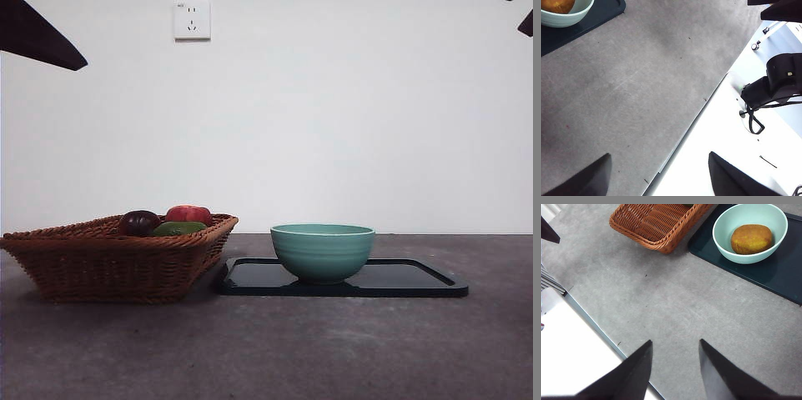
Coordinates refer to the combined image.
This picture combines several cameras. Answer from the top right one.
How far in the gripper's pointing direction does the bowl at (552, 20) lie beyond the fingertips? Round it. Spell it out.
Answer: Twenty-one centimetres
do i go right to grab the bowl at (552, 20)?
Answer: No
